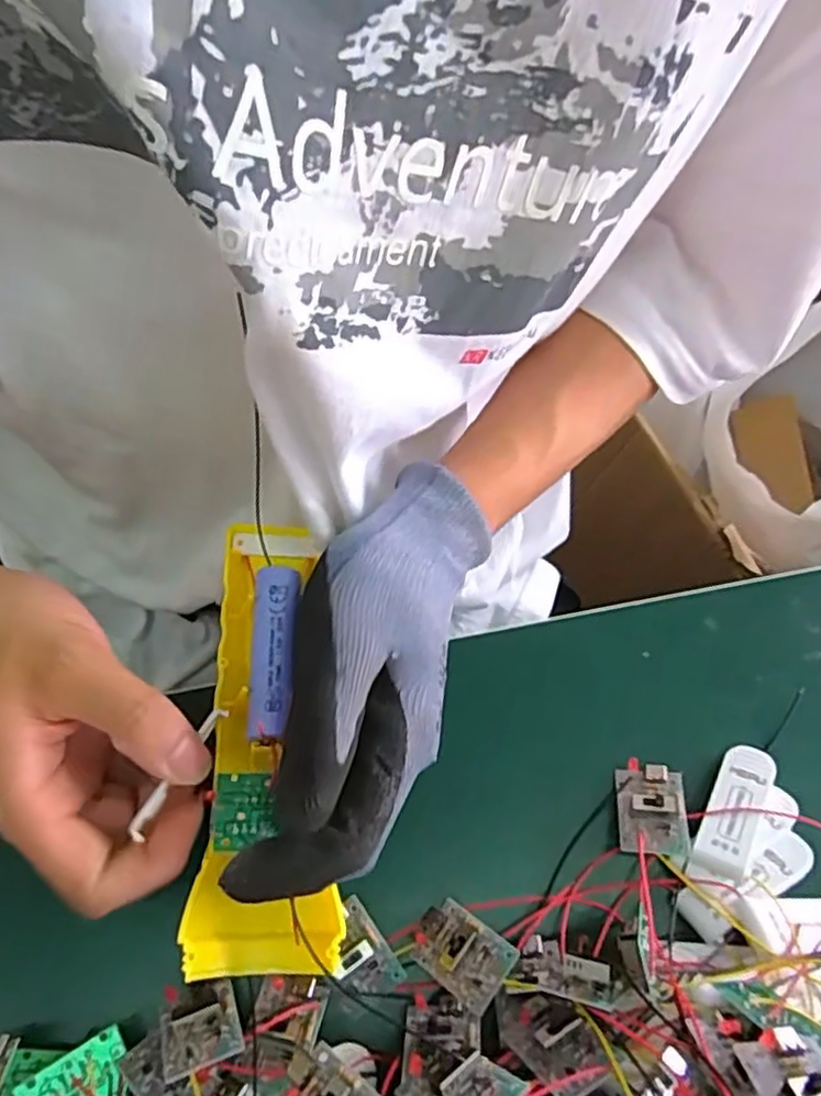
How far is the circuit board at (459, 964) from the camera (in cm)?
27.0
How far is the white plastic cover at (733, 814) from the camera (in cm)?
29.7
